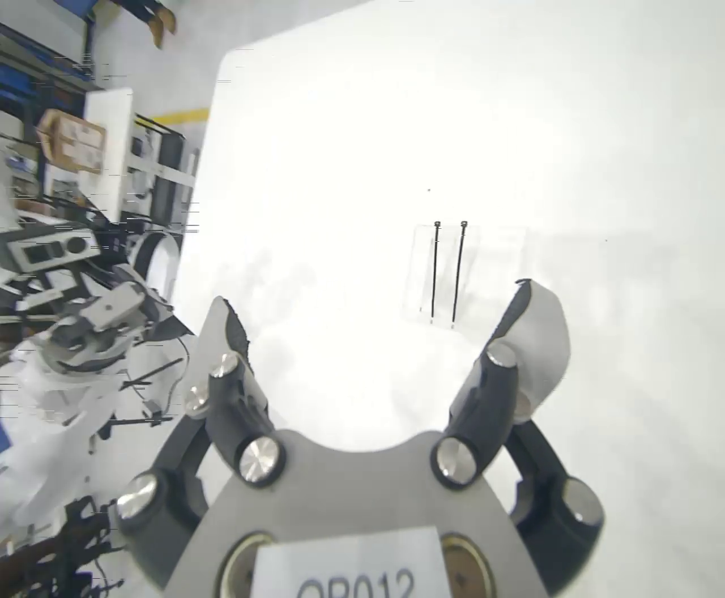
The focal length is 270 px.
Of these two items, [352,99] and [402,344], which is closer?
[402,344]

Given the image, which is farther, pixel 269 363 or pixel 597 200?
pixel 269 363

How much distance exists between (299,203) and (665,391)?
42.2 cm

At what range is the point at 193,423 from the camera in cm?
7.9

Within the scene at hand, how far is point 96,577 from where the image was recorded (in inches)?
117.60

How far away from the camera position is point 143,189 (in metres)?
2.108

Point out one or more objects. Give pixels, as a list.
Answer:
- cluttered dark racks (67,187)

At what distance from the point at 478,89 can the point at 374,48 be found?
16.3 centimetres

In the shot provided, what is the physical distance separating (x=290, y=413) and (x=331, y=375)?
0.104 m

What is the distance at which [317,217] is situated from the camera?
1.191ft

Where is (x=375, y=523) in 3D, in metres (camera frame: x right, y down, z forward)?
(0.001, 0.046, 0.049)

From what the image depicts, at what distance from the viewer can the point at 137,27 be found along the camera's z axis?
2.581 m

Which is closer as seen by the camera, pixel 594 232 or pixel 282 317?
pixel 594 232

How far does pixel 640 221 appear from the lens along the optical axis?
0.616 ft

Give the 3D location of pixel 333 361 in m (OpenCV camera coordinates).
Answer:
(-0.044, 0.098, 0.338)

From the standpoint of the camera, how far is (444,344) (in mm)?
263

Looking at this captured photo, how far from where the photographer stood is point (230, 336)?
97 millimetres

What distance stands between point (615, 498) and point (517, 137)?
301 mm
